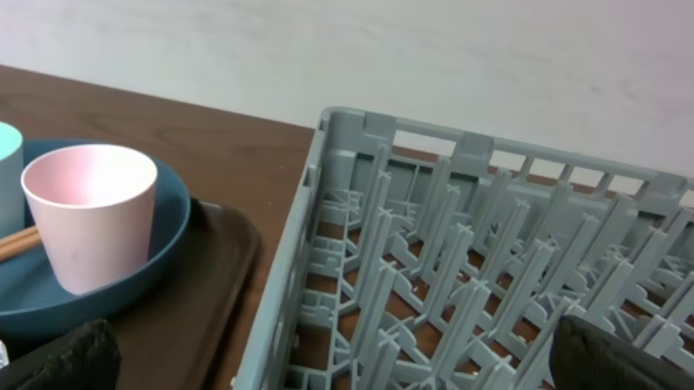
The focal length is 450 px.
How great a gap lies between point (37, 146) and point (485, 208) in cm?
37.8

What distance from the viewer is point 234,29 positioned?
550 mm

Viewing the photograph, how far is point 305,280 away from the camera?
1.094ft

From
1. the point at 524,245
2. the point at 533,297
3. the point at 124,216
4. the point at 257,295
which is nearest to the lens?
the point at 124,216

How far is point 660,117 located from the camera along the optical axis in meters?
0.576

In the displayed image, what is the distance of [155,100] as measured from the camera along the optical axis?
1.935 feet

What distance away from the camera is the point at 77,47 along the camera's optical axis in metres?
0.570

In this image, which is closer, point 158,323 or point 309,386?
point 309,386

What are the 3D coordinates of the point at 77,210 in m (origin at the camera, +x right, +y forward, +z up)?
(-0.147, 0.235, -0.009)

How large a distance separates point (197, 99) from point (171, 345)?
407 mm

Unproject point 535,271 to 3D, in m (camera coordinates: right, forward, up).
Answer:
(0.124, 0.301, -0.050)

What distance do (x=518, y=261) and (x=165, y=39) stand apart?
0.490 m

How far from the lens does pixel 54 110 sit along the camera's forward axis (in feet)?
1.674

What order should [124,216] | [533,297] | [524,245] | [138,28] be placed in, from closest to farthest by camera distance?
[124,216], [533,297], [524,245], [138,28]

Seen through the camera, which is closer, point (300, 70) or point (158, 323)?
point (158, 323)

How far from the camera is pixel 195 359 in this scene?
0.267 metres

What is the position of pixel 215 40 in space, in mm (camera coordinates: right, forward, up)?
(-168, 557, 197)

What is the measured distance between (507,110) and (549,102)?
5.0 cm

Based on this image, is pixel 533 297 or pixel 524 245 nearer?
pixel 533 297

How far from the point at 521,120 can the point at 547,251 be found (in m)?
0.342

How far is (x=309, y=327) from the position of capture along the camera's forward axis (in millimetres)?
300

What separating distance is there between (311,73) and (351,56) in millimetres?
55

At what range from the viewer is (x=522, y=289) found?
0.313 meters
